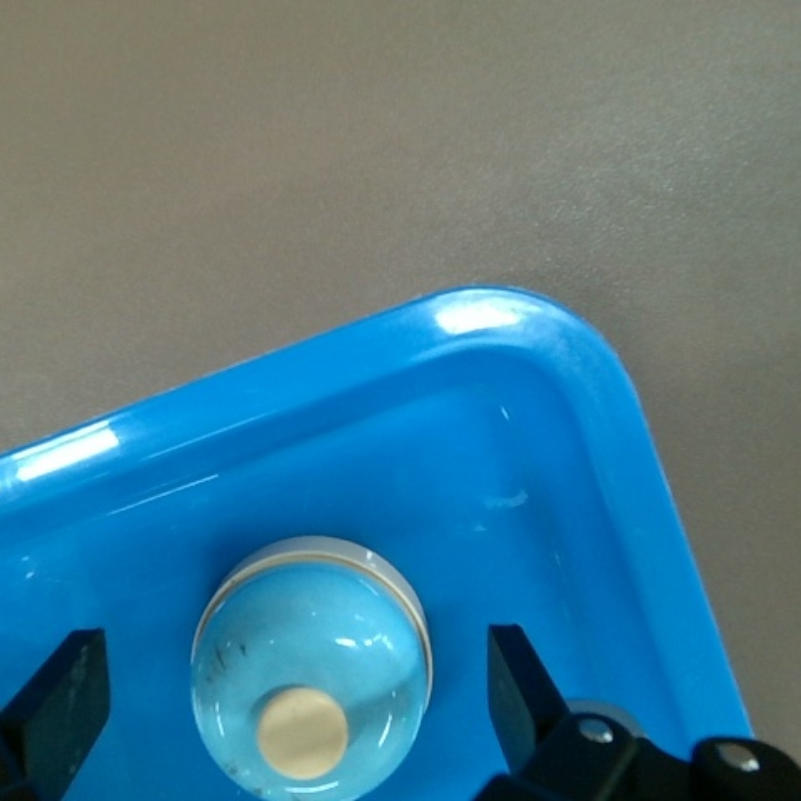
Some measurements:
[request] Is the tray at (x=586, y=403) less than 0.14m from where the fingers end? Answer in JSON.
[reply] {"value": true}
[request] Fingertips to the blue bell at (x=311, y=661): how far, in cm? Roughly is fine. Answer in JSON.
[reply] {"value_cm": 2}
